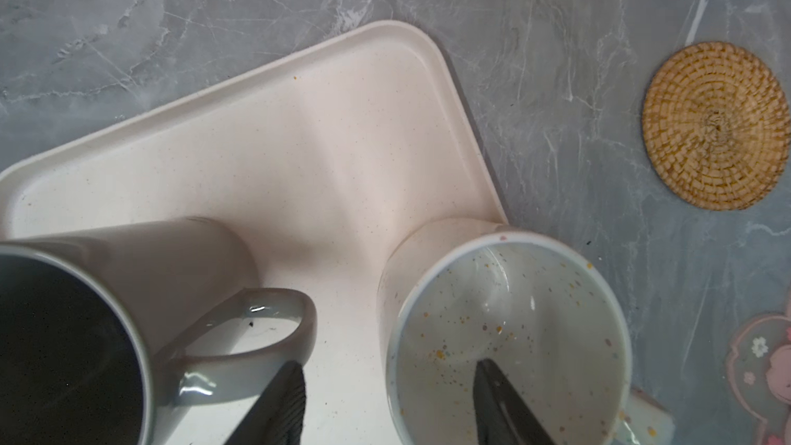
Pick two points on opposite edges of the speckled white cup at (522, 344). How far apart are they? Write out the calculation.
True size: about 8.7 cm
Edge pixels: (385, 376), (623, 321)
Apparent size = sqrt((623 - 385)^2 + (376 - 321)^2) = 244 px
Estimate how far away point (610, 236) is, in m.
0.232
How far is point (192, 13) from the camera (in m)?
0.212
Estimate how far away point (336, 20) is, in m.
0.220
